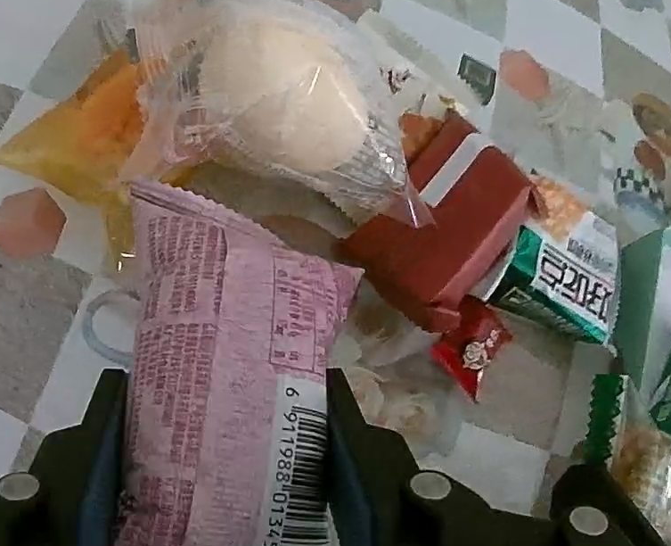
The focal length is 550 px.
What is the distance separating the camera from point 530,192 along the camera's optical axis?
19.7cm

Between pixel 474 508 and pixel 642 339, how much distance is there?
0.166 m

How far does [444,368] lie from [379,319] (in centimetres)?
3.3

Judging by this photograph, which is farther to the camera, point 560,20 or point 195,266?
point 560,20

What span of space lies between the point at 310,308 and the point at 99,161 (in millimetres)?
95

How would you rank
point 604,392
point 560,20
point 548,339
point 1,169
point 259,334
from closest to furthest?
point 259,334
point 604,392
point 1,169
point 548,339
point 560,20

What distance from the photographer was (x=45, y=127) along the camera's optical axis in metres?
0.157

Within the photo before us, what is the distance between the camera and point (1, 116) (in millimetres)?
189

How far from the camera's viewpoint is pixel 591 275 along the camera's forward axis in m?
0.205

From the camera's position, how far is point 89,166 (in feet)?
0.523

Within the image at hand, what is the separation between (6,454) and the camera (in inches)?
6.37

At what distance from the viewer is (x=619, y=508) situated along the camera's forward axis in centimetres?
10.9

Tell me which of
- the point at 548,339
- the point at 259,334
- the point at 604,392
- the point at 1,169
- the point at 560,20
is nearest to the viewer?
the point at 259,334

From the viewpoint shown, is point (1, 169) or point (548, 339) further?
point (548, 339)

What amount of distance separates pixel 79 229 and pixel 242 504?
0.138 meters

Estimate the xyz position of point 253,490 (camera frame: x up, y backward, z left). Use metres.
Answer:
(-0.039, -0.092, 0.013)

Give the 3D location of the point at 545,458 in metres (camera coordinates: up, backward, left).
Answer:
(-0.077, -0.210, -0.091)

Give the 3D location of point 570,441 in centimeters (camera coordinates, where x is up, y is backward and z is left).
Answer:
(-7.2, -21.5, -10.4)

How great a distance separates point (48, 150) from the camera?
0.512 feet

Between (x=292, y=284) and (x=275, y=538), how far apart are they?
1.98 inches

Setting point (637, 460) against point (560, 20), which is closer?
point (637, 460)

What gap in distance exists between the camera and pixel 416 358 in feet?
0.679

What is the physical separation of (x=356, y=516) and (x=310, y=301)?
4.4 cm
